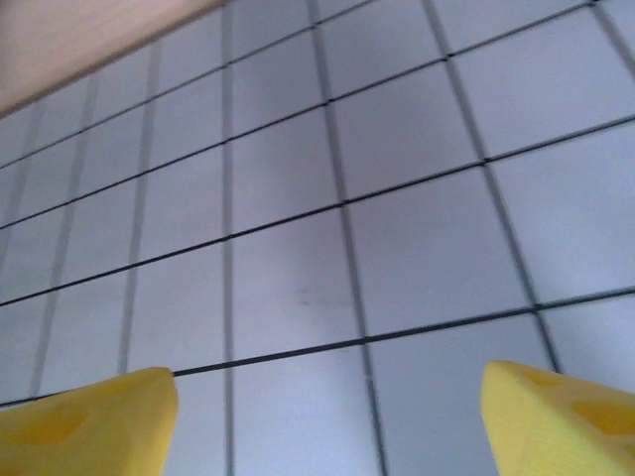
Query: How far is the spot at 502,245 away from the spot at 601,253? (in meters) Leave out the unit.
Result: 0.050
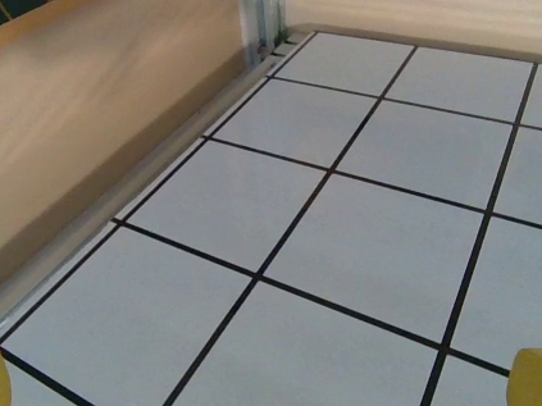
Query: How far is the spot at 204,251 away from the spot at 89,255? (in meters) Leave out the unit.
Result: 0.070
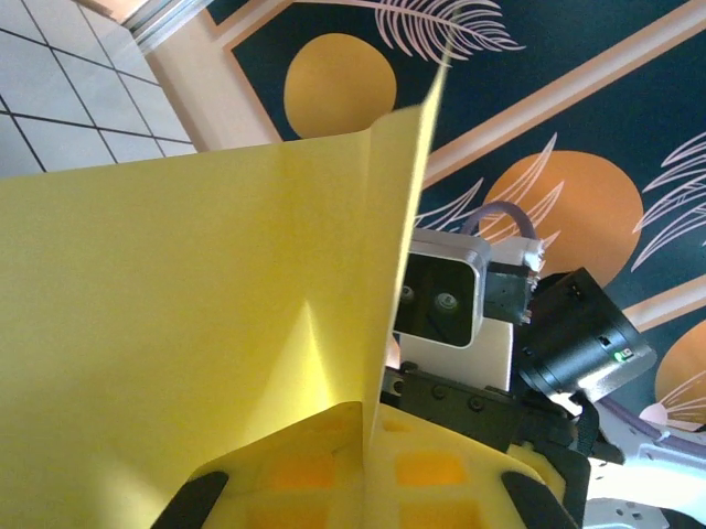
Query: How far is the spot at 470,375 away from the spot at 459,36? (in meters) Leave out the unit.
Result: 0.594
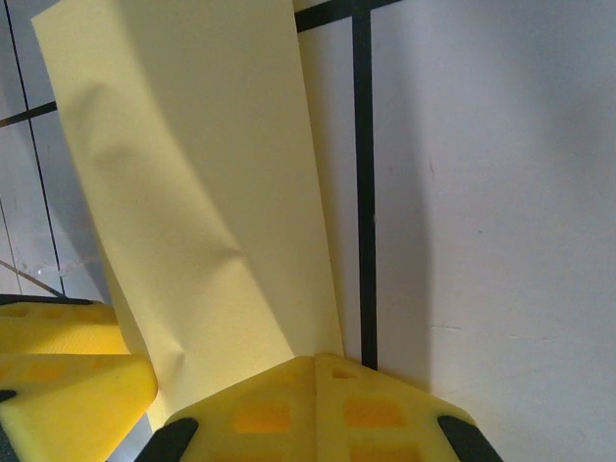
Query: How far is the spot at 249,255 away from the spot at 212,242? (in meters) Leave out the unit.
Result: 0.014
